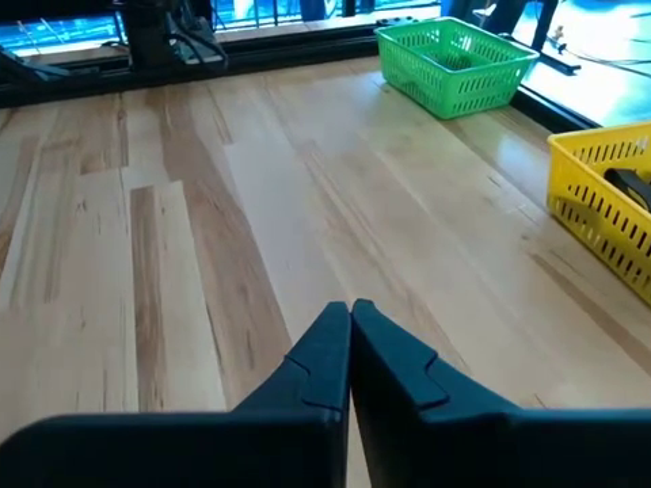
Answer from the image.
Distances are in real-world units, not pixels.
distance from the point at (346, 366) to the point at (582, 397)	21.8 cm.
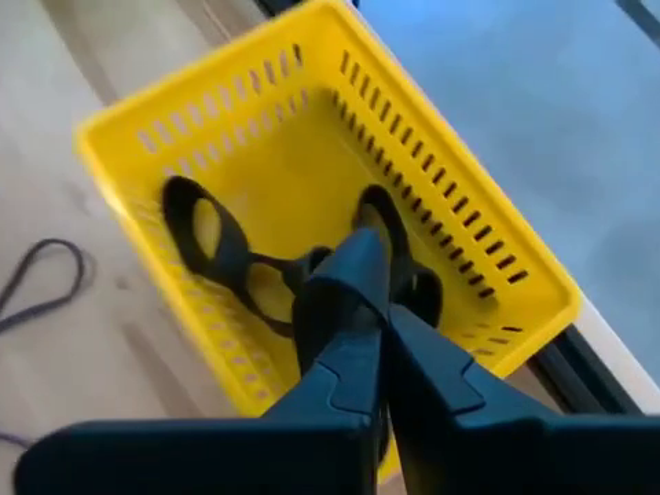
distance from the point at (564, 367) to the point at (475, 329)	4.1 cm.
